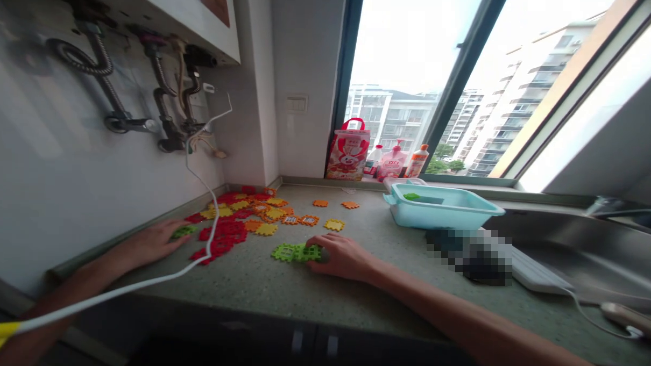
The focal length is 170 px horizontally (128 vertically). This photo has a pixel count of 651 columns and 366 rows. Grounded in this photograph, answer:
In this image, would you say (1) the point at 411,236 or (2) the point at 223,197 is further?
(2) the point at 223,197

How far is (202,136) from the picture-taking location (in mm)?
470

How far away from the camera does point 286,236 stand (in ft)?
1.375

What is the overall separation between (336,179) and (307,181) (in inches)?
5.46

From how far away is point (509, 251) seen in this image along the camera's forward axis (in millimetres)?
367

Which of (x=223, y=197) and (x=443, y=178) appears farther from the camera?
(x=443, y=178)

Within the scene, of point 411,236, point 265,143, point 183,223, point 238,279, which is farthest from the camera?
point 265,143

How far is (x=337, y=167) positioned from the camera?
29.83 inches

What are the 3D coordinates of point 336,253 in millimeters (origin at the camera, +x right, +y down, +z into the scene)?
(19, 174, 312)

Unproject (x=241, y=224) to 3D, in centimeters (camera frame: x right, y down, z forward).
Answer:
(-23.7, 15.5, 44.7)

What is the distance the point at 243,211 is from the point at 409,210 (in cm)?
50.5

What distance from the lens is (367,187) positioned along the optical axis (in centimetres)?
82.3

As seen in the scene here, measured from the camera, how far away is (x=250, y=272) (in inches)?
12.22

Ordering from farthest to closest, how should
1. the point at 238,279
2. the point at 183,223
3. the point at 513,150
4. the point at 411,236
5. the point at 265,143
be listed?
the point at 513,150 > the point at 265,143 > the point at 411,236 > the point at 183,223 > the point at 238,279

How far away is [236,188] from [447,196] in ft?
2.536

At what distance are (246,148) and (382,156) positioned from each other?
60.7 centimetres

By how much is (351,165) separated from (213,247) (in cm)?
61.0

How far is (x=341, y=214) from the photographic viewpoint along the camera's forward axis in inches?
21.63

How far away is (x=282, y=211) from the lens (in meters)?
0.530

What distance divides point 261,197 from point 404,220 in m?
0.488

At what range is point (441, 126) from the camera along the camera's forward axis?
2.520ft

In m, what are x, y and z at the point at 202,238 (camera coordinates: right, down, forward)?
(-0.309, 0.184, 0.387)

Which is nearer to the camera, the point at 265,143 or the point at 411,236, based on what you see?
the point at 411,236
